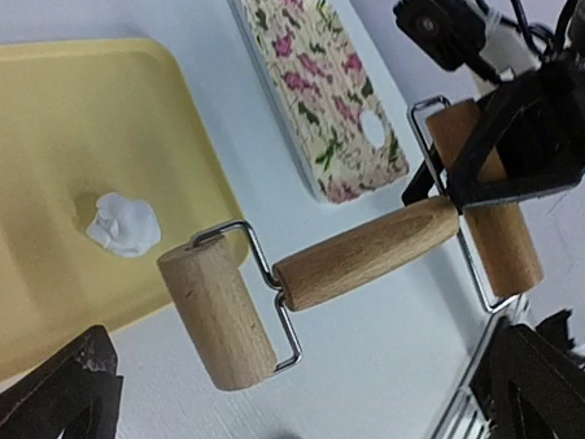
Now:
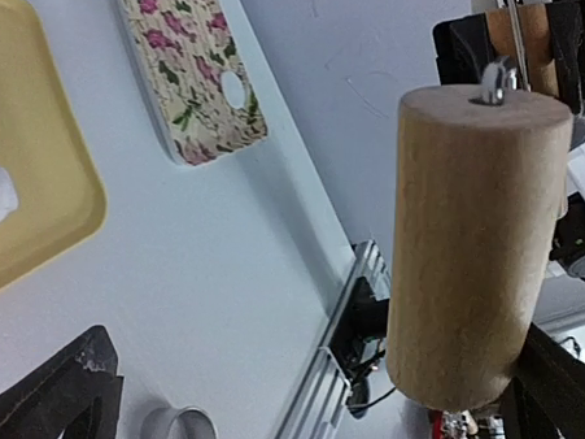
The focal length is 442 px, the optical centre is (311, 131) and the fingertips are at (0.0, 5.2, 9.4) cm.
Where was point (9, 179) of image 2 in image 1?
[152, 213]
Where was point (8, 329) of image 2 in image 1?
[143, 359]
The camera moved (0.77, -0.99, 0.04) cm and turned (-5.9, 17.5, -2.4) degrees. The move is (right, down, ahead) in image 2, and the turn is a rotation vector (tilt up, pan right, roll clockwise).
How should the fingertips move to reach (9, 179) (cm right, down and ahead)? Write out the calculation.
In image 1: (152, 213)
Lens distortion: too large to triangulate
Estimated depth ≈ 24.2 cm
Right of the camera ≈ -19.8 cm
Down from the camera ≈ 3.2 cm
From the fingertips = (right, down, depth) - fingertips = (-19.8, 3.2, 24.2) - (0.0, 5.2, 9.4) = (-19.8, -2.0, 14.8) cm
Between the fingers? no
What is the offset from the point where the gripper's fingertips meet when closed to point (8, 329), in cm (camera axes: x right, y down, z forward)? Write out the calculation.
In image 1: (143, 359)
Lens distortion: too large to triangulate
Estimated depth ≈ 23.1 cm
Right of the camera ≈ -20.7 cm
Down from the camera ≈ 13.5 cm
From the fingertips = (right, down, depth) - fingertips = (-20.7, 13.5, 23.1) - (0.0, 5.2, 9.4) = (-20.7, 8.3, 13.7) cm
Between the fingers? no
